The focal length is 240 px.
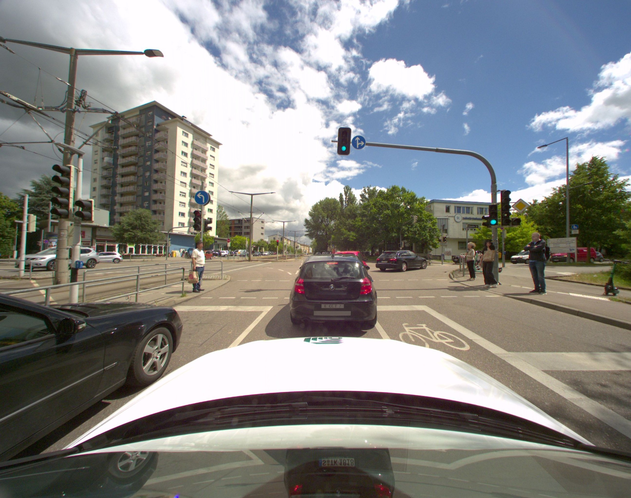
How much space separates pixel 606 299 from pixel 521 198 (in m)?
4.11

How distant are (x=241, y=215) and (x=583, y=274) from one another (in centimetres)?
3359

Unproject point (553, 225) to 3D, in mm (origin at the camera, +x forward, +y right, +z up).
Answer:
(19872, 19671, 1865)

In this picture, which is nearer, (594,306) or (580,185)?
(594,306)

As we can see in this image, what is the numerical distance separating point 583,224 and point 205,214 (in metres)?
76.5

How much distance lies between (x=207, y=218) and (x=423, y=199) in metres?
61.1

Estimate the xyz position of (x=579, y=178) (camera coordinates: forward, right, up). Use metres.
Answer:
(18.94, 20.86, 5.48)

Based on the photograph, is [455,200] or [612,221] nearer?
[612,221]

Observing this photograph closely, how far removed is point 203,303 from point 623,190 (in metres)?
27.8

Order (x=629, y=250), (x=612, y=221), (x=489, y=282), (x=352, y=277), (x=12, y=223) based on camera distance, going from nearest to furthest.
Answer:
(x=352, y=277), (x=489, y=282), (x=629, y=250), (x=612, y=221), (x=12, y=223)

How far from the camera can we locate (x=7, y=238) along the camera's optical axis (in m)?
36.8

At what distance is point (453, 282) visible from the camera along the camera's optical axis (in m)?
10.1

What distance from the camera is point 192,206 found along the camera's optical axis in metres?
67.8

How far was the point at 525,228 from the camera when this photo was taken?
118 ft

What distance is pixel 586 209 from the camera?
19.2 m

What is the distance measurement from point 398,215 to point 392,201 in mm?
4225

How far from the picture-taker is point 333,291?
4.21 meters

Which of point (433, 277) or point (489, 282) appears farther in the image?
point (433, 277)

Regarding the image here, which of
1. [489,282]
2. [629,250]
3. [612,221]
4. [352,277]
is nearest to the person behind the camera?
[352,277]

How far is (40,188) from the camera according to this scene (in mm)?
53640

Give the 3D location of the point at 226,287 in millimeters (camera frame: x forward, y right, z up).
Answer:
(9595, -3802, -1597)

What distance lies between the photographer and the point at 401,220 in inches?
1704

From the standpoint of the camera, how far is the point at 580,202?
1880cm
